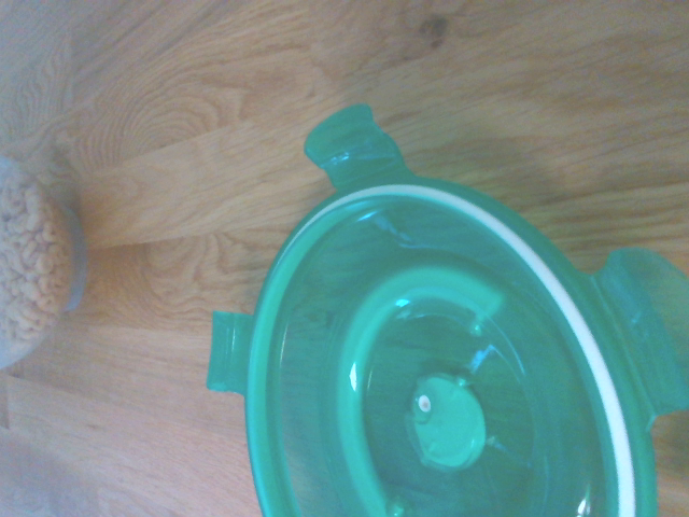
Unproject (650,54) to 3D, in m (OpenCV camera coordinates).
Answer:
(0.079, -0.051, 0.170)

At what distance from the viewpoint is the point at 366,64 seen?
0.804 ft

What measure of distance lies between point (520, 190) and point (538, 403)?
63mm

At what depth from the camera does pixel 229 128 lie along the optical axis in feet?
1.029

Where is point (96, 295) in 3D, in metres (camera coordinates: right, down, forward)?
(-0.166, 0.029, 0.436)

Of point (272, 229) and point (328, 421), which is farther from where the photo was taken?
point (272, 229)

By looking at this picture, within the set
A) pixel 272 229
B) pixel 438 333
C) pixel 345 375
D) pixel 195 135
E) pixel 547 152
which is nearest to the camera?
pixel 547 152

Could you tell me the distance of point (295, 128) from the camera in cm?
27.7

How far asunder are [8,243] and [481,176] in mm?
309

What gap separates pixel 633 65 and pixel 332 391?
152 millimetres

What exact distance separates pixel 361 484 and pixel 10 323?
259 mm

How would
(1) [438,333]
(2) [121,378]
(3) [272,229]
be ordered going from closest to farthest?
1. (1) [438,333]
2. (3) [272,229]
3. (2) [121,378]

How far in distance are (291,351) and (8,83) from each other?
44.1 centimetres

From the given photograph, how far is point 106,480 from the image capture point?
1.430 ft

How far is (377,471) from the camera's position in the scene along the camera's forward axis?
0.790ft

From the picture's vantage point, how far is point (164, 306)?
1.204 feet

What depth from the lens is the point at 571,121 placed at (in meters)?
0.186

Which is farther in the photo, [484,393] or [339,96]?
[339,96]

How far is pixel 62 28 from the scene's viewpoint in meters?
0.464

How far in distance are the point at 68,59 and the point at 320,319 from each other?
0.319 metres

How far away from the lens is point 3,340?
1.290 ft

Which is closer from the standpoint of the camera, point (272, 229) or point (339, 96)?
point (339, 96)

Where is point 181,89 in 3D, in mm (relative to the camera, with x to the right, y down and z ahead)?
(-87, -86, 346)
